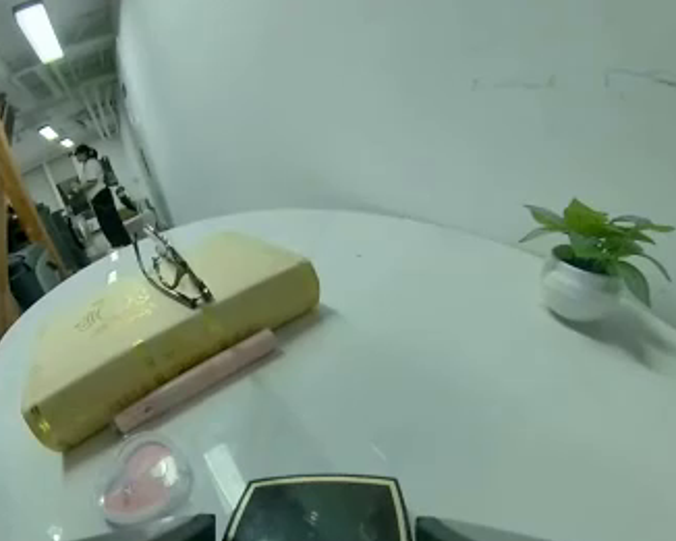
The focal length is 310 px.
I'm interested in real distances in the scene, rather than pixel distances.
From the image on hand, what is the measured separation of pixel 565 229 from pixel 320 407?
0.206 metres

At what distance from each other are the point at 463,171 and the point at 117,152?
595.9 cm

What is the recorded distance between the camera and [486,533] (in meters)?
0.061

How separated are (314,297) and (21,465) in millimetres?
283

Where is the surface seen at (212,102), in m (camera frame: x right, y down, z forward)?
(-0.376, -0.550, 0.943)

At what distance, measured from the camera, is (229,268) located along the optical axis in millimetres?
254

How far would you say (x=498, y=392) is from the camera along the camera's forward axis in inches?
6.40

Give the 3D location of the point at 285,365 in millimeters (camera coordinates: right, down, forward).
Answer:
(-36, 65, 205)

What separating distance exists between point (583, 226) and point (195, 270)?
29.8cm

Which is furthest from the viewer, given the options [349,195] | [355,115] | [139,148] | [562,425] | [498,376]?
[139,148]

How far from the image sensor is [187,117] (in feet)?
4.051

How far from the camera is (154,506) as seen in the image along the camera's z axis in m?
0.112

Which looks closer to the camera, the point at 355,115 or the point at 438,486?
the point at 438,486

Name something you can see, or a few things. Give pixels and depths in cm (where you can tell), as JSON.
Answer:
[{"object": "pink heart-shaped case", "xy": [144, 483], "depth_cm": 12.5}, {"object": "white table", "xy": [471, 407], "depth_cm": 15.6}, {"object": "thin metal clip", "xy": [175, 270]}, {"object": "gold box", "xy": [171, 334], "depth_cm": 18.8}, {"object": "pink tube", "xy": [198, 384], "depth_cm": 18.7}, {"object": "small potted plant", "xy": [594, 260]}]

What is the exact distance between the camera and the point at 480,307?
0.795 ft

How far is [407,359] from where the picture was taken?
19.7 centimetres

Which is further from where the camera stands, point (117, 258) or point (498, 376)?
point (117, 258)

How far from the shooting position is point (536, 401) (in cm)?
15.3
